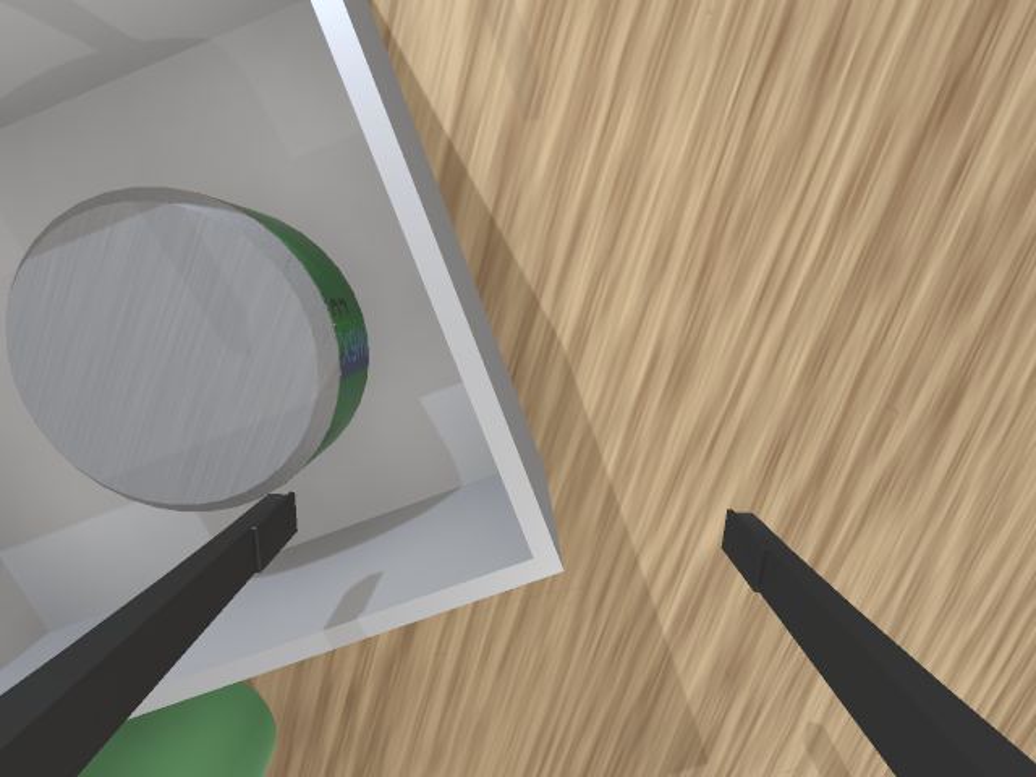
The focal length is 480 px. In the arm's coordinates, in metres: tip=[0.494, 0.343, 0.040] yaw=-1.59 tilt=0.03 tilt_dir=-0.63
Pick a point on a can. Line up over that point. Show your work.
Can: at (183, 347)
Going straight down, the gripper lands at: (510, 441)
Error right in the picture ≈ -0.084 m
Error up in the picture ≈ 0.033 m
Picture right, in the arm's axes = (cos(yaw), sin(yaw)) = (cos(-1.59), sin(-1.59)) = (-0.019, -1.000)
Picture up, in the arm's axes = (-sin(yaw), cos(yaw)) = (1.000, -0.019)
Move = error right * picture right + error up * picture up = -0.084 * (-0.019, -1.000) + 0.033 * (1.000, -0.019) = (0.035, 0.083) m
New position = tip + move = (0.494, 0.343) + (0.035, 0.083) = (0.529, 0.426) m
Length of the move = sqrt(0.035^2 + 0.083^2) = 0.090 m
Lined up already (within 0.02 m)? 0.090 >= 0.02, so no
